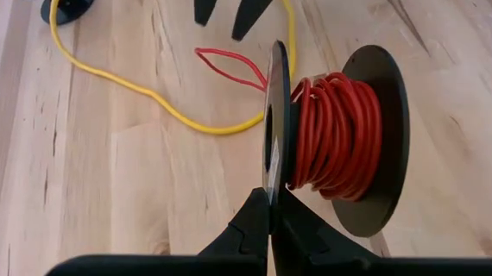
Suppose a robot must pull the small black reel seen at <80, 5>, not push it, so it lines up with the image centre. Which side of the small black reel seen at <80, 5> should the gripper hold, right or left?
right
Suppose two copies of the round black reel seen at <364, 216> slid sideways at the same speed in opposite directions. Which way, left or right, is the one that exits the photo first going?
right
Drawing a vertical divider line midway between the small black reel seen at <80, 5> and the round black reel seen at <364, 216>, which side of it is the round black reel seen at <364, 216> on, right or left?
right
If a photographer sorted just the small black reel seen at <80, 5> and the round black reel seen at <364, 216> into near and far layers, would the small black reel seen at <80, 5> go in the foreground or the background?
the background
